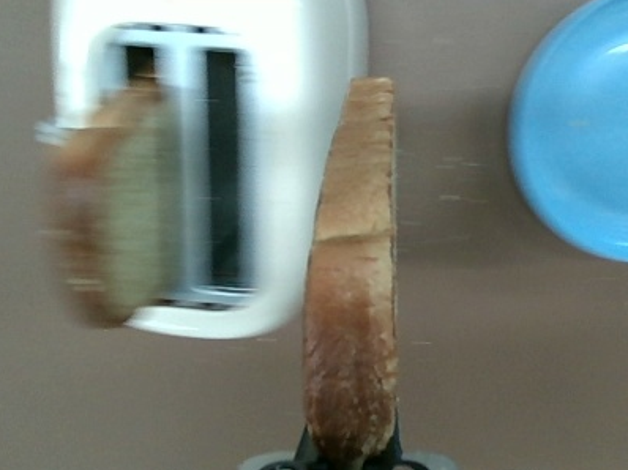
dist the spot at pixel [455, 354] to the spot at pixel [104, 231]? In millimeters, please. 326 mm
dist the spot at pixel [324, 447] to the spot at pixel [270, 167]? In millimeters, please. 197 mm
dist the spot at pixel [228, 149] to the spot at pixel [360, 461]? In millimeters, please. 231 mm
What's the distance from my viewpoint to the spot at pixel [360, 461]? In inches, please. 5.0 in
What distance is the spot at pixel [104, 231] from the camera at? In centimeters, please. 27.1 cm
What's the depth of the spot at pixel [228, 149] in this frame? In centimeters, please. 33.1 cm
